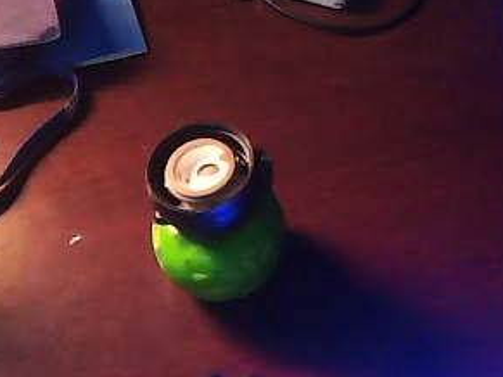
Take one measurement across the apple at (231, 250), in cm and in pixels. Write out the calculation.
Actual span ≈ 7.3 cm
Edge pixels: (165, 270), (283, 236)
Apparent span = √((283 - 165)² + (270 - 236)²) = 123 px
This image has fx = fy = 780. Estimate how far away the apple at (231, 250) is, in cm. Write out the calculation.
Depth = focal length × actual span / apparent span = 780 × 7.3 / 123 = 46.3 cm
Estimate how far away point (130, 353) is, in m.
0.484
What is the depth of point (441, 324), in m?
0.508
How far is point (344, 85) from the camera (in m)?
0.621
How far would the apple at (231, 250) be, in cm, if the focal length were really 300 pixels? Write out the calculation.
Depth = focal length × actual span / apparent span = 300 × 7.3 / 123 = 17.8 cm
